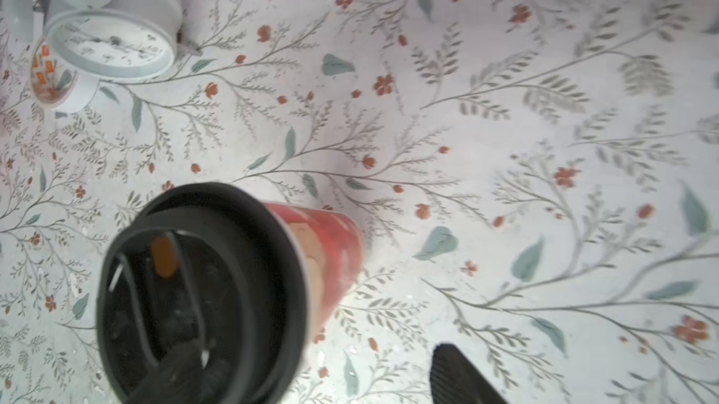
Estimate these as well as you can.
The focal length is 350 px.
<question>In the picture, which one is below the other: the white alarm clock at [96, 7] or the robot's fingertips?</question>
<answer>The robot's fingertips appear below the white alarm clock at [96, 7] in the picture.</answer>
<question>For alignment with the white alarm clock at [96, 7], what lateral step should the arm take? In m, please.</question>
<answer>That's 0.167m to the left.</answer>
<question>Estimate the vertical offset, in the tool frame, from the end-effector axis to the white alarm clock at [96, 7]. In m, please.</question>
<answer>The gripper should go 0.068m up.</answer>
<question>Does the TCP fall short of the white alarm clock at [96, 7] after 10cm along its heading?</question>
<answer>yes</answer>
